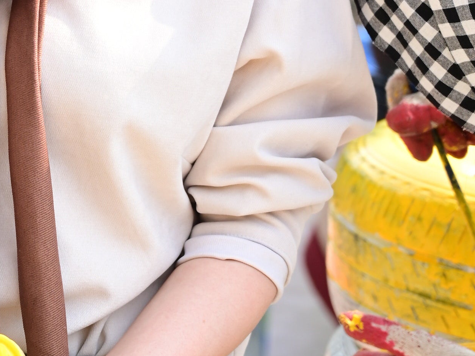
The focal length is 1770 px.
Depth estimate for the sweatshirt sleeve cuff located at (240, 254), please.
About 43.0 inches.

